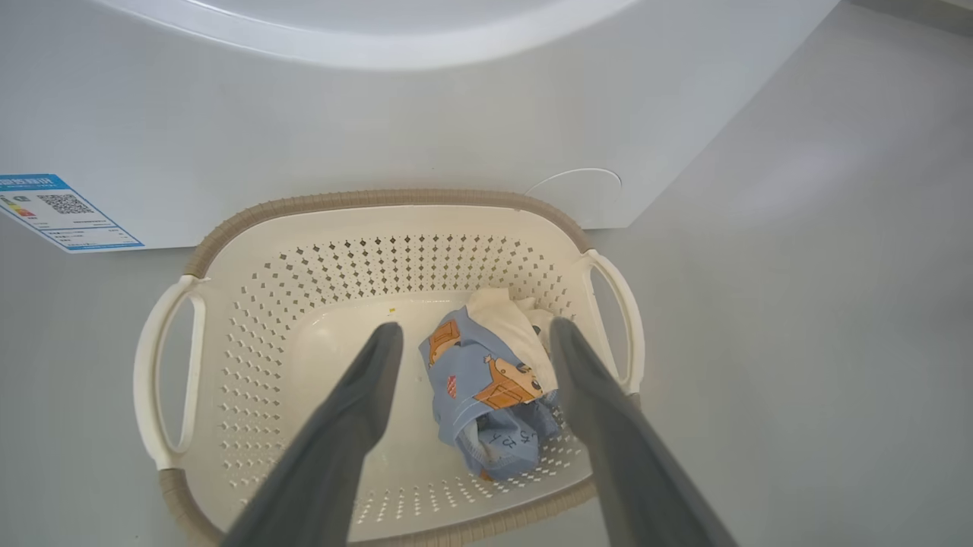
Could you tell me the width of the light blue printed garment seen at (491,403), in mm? 86 millimeters
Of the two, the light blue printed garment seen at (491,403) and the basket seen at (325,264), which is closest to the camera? the light blue printed garment
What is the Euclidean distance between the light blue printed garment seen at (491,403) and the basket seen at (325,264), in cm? 19.0 centimeters
